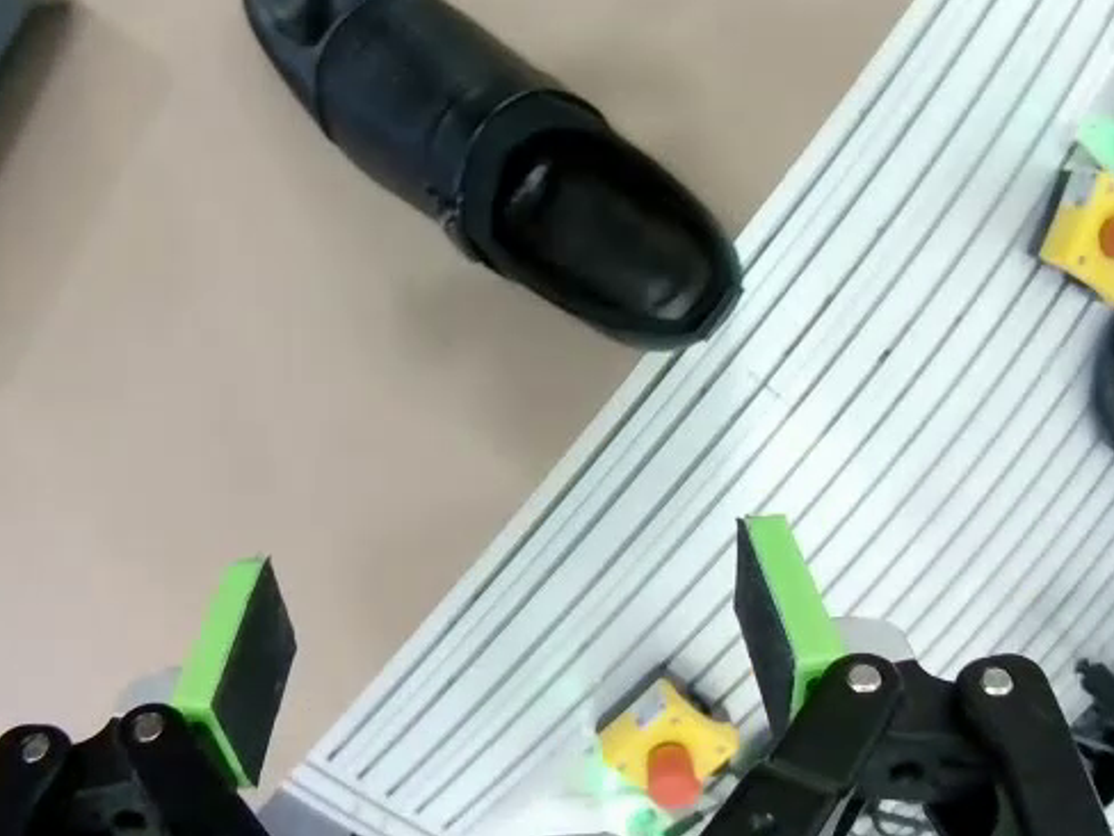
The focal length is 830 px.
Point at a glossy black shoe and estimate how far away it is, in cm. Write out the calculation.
Location: (464, 129)
Edges: (431, 215), (536, 71)
Size in the image = sqrt((536 - 431)^2 + (215 - 71)^2) = 178 px
True size ≈ 7.3 cm
Depth = focal length * true size / size in the image = 830 * 7.3 / 178 = 34.0 cm
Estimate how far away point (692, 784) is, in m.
0.504
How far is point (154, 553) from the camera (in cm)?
44.7
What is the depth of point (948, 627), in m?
0.587
